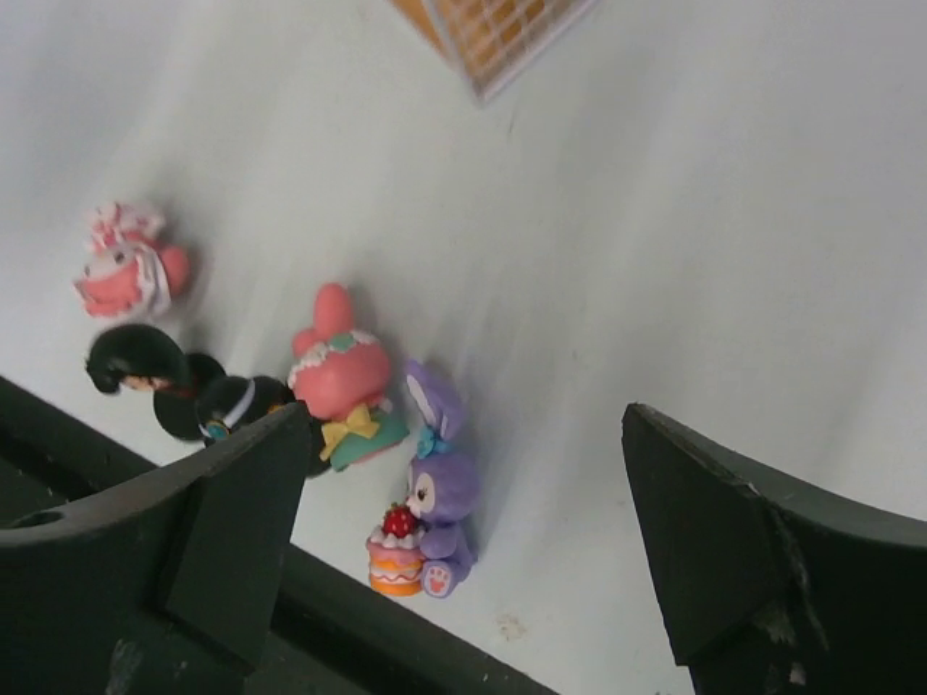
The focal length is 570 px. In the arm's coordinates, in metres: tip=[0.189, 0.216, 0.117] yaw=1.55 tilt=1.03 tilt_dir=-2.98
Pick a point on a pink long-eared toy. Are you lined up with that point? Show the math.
Pink long-eared toy: pixel (339, 372)
Spot straight below the gripper: (536, 415)
Error right in the picture ≈ -0.074 m
Error up in the picture ≈ 0.017 m
Picture right, in the arm's axes = (cos(yaw), sin(yaw)) = (cos(1.55), sin(1.55)) = (0.021, 1.000)
Picture up, in the arm's axes = (-sin(yaw), cos(yaw)) = (-1.000, 0.021)
Move = error right · picture right + error up · picture up = -0.074 · (0.021, 1.000) + 0.017 · (-1.000, 0.021) = (-0.019, -0.074) m
Target = tip + move = (0.189, 0.216) + (-0.019, -0.074) = (0.170, 0.142) m
Length of the move = √((-0.019)² + (-0.074)²) = 0.076 m
Lined up (within 0.02 m)? 0.076 ≥ 0.02, so no
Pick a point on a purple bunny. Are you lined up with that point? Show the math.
Purple bunny: pixel (442, 474)
Spot straight below the gripper: (536, 415)
Error right in the picture ≈ -0.033 m
Error up in the picture ≈ -0.024 m
Picture right, in the arm's axes = (cos(yaw), sin(yaw)) = (cos(1.55), sin(1.55)) = (0.021, 1.000)
Picture up, in the arm's axes = (-sin(yaw), cos(yaw)) = (-1.000, 0.021)
Move = error right · picture right + error up · picture up = -0.033 · (0.021, 1.000) + (-0.024) · (-1.000, 0.021) = (0.023, -0.034) m
Target = tip + move = (0.189, 0.216) + (0.023, -0.034) = (0.212, 0.182) m
Length of the move = √(0.023² + (-0.034)²) = 0.041 m
Lined up (within 0.02 m)? 0.041 ≥ 0.02, so no
